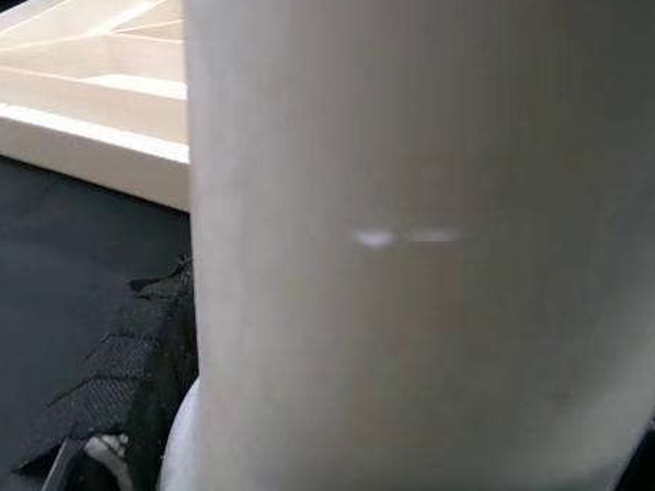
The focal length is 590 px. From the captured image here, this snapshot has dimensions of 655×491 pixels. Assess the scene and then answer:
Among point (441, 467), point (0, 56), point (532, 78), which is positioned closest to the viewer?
point (532, 78)

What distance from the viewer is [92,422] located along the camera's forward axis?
0.205ft

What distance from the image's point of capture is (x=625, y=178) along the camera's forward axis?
4.6 cm

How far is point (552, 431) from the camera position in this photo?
0.062 m

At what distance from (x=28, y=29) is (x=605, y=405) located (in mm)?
542

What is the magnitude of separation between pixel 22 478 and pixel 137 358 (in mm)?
17

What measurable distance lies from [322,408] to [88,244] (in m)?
0.253

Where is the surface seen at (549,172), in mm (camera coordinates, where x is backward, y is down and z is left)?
(-49, -6, -18)

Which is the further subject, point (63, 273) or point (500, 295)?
point (63, 273)

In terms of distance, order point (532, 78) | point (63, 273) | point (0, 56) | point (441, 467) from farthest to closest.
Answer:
point (0, 56) → point (63, 273) → point (441, 467) → point (532, 78)

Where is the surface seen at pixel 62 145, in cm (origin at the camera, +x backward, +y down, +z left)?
(-31.7, -5.5, 14.7)

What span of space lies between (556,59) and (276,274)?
30 mm

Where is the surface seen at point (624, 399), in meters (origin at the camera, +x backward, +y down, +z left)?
(-0.064, 0.016, -0.031)

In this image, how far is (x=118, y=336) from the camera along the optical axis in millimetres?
74

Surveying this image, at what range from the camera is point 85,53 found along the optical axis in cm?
42.9

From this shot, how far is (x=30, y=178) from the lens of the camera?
33.9cm

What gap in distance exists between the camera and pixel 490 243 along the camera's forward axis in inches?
1.95

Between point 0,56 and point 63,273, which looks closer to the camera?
point 63,273

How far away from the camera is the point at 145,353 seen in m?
0.070

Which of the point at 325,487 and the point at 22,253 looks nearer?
the point at 325,487

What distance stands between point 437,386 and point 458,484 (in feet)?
0.046

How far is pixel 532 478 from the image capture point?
0.215ft

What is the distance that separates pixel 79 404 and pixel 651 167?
0.198 feet
